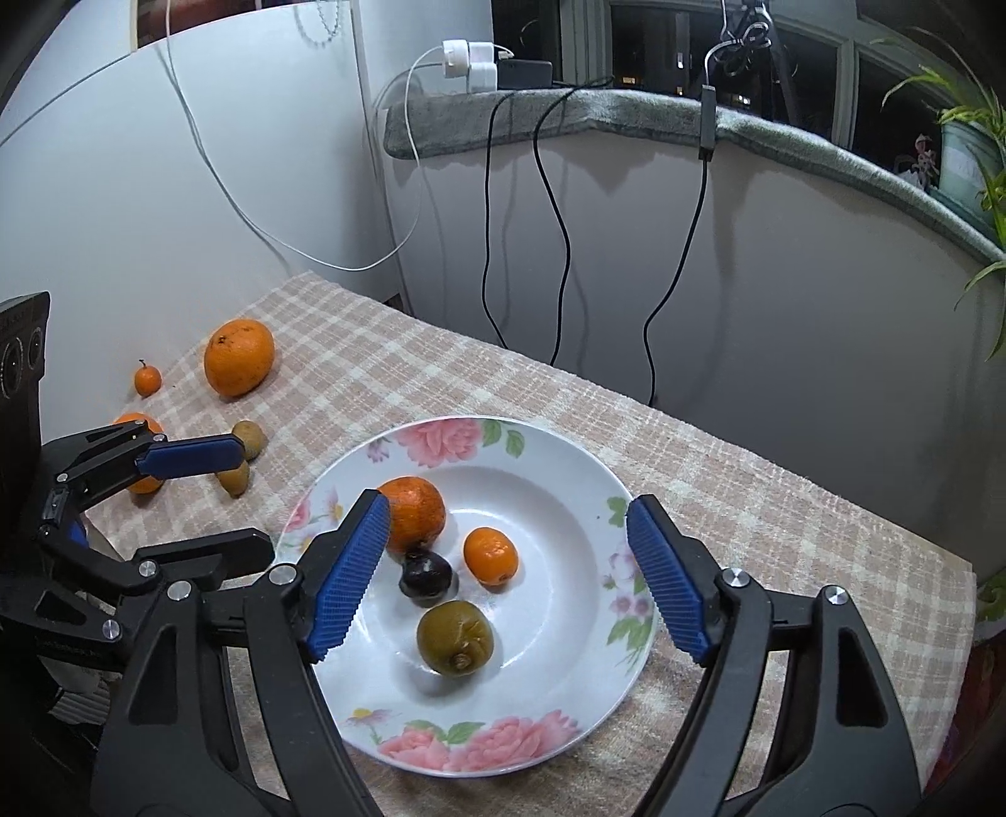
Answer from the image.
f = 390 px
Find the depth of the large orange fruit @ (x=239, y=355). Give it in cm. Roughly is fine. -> 27 cm
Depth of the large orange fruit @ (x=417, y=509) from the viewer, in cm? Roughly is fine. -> 17 cm
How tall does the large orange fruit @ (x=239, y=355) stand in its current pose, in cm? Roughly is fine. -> 5 cm
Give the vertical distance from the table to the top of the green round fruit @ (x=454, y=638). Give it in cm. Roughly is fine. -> 3 cm
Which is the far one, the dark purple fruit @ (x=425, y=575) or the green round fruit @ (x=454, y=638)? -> The dark purple fruit
